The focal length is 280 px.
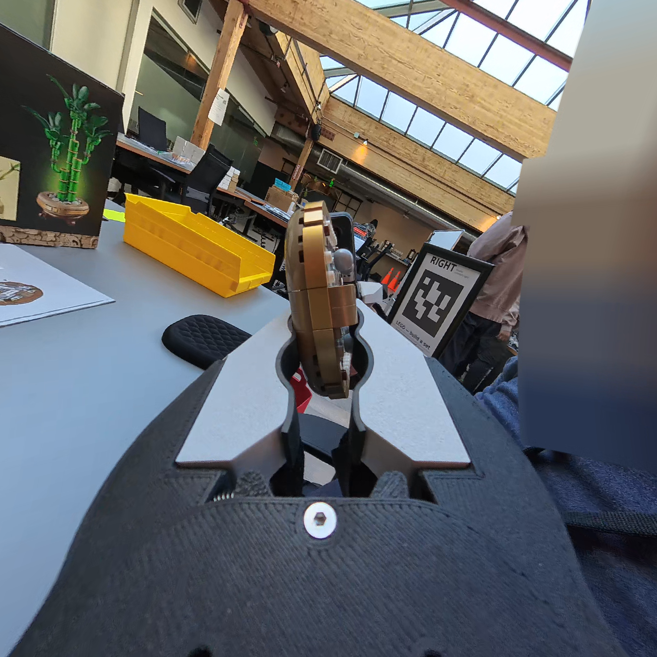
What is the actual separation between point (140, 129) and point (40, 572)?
14.103 ft

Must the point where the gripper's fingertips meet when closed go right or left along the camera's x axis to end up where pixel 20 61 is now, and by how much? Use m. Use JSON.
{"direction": "left", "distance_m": 0.377}

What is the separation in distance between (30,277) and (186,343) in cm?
22.4

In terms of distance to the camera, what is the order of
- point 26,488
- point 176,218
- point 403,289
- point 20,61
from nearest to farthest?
point 26,488 < point 20,61 < point 176,218 < point 403,289

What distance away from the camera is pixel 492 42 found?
4.403 metres

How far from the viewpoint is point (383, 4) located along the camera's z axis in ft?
16.066

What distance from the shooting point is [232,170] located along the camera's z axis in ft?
11.214

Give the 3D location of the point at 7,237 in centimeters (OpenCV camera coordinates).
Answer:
(-47.5, -13.4, 40.7)

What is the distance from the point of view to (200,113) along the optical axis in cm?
408.5

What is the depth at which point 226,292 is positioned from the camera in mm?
608

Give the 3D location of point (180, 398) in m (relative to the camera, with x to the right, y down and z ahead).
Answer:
(-0.043, 0.020, 0.080)

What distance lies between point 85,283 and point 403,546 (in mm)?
543

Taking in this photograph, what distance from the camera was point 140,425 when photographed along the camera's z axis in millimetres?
268

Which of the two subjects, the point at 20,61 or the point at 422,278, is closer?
the point at 20,61

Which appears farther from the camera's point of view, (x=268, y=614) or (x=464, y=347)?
(x=464, y=347)

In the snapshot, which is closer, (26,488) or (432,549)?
(432,549)

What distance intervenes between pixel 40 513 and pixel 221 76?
540.7 cm

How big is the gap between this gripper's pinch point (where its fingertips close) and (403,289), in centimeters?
76.7

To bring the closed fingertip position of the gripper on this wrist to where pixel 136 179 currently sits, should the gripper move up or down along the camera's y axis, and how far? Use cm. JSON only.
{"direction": "up", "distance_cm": 129.1}

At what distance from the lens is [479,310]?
134.8cm

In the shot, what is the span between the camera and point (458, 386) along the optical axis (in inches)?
3.26

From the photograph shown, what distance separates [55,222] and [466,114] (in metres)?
4.717

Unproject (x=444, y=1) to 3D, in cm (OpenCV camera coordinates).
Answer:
(143.1, -402.3, 339.5)

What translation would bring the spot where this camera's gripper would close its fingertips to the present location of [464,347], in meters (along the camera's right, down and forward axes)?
(0.708, 0.113, 1.285)

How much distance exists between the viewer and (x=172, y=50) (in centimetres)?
456.5

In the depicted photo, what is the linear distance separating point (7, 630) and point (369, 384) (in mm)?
229

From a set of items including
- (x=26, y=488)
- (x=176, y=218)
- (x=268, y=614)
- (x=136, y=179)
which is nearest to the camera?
(x=268, y=614)
